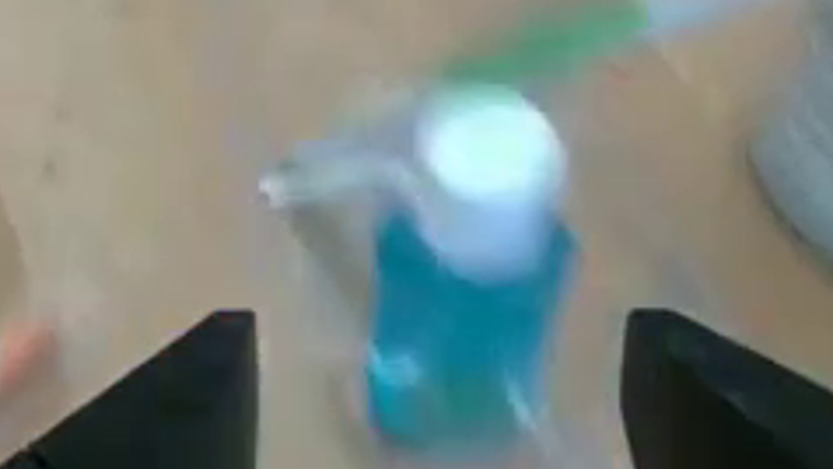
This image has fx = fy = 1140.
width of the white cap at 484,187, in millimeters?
Approximately 24mm

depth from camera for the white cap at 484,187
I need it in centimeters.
Approximately 17.5cm

